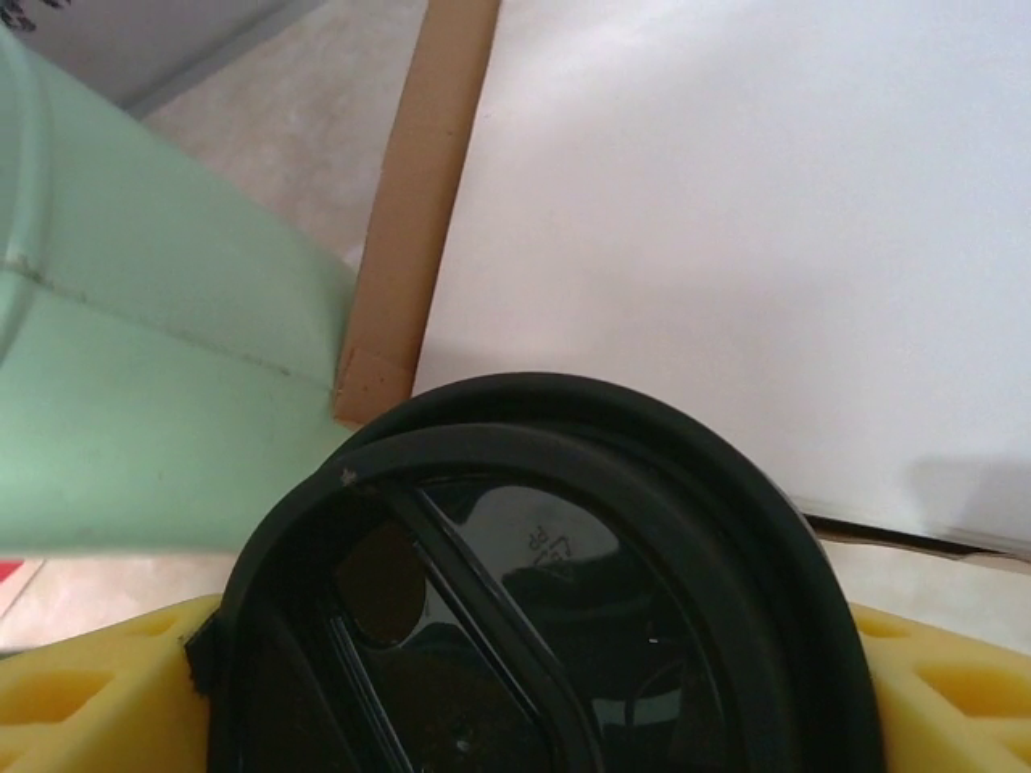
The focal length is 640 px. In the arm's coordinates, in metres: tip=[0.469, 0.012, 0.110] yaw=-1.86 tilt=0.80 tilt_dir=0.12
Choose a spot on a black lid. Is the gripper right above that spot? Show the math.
Black lid: at (532, 596)
Going straight down, the gripper lands at: (520, 632)
Gap right in the image ≈ 0.010 m
Gap up in the image ≈ 0.006 m
Image right, in the arm's axes = (cos(yaw), sin(yaw)) = (cos(-1.86), sin(-1.86)) = (-0.285, -0.958)
Image up, in the arm's axes = (-sin(yaw), cos(yaw)) = (0.958, -0.285)
Move = gap right · image right + gap up · image up = 0.010 · (-0.285, -0.958) + 0.006 · (0.958, -0.285) = (0.003, -0.011) m
Goal = tip + move = (0.469, 0.012) + (0.003, -0.011) = (0.472, 0.001) m
Length of the move = √(0.003² + (-0.011)²) = 0.011 m
Lined up (within 0.02 m)? 0.011 < 0.02, so yes
